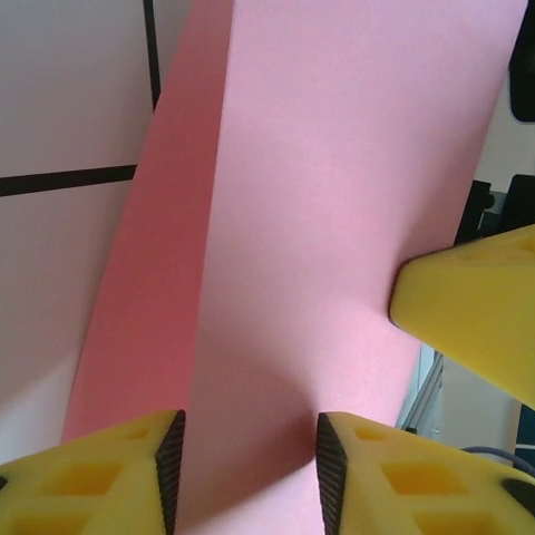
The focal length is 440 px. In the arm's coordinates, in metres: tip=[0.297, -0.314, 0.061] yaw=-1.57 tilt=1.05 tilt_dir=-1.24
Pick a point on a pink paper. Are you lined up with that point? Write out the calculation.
Pink paper: pixel (356, 108)
Spot straight below the gripper: (253, 430)
Offset right in the picture: about 0.017 m
Offset up in the picture: about 0.067 m
Picture right, in the arm's axes = (cos(yaw), sin(yaw)) = (cos(-1.57), sin(-1.57)) = (0.001, -1.000)
Picture up, in the arm's axes = (-sin(yaw), cos(yaw)) = (1.000, 0.001)
Move = offset right * picture right + offset up * picture up = 0.017 * (0.001, -1.000) + 0.067 * (1.000, 0.001) = (0.067, -0.017) m
Target = tip + move = (0.297, -0.314) + (0.067, -0.017) = (0.364, -0.331) m
Length of the move = sqrt(0.067^2 + (-0.017)^2) = 0.069 m
Lined up (within 0.02 m)? 0.069 >= 0.02, so no
